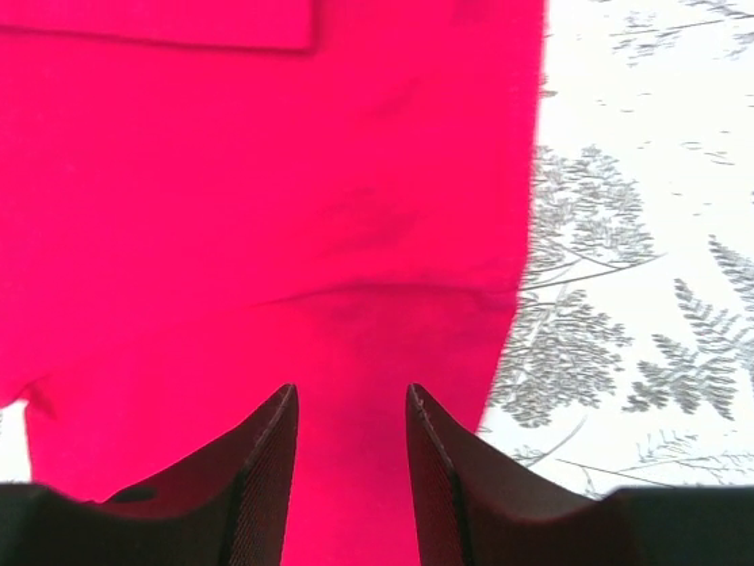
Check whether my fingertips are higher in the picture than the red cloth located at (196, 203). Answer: Nope.
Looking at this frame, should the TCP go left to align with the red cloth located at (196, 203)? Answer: Yep
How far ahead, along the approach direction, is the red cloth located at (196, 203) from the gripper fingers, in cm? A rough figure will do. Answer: Something like 8 cm.
